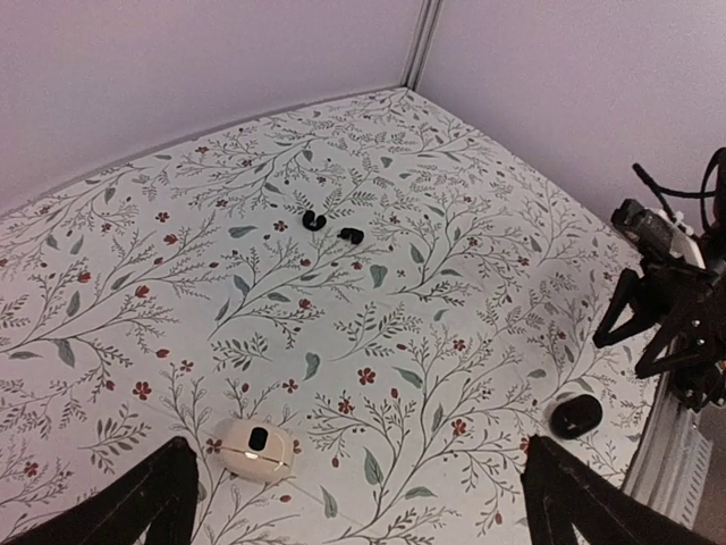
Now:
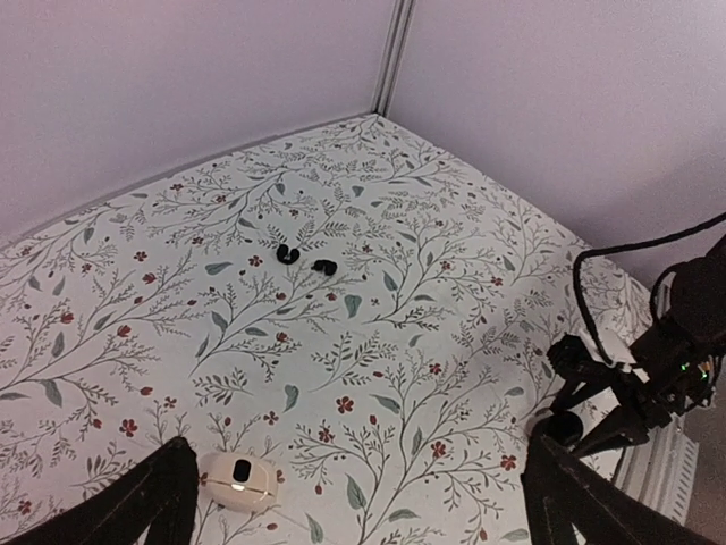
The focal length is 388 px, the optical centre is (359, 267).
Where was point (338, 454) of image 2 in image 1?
[357, 427]
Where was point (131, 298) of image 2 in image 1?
[150, 258]
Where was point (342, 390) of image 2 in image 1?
[364, 360]
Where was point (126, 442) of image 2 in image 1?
[139, 405]
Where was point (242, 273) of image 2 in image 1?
[266, 237]
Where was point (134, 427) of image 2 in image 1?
[148, 390]
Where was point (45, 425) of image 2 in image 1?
[56, 385]
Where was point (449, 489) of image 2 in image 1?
[467, 469]
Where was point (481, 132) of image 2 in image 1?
[512, 111]
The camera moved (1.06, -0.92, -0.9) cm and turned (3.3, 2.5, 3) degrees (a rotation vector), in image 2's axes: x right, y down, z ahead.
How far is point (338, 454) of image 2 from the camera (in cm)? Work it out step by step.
Match in image 1: (357, 427)
Lens distortion: too large to triangulate
Depth ~ 30.4 cm
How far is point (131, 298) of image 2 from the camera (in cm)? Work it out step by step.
Match in image 1: (150, 258)
Lens distortion: too large to triangulate
Depth ~ 36.8 cm
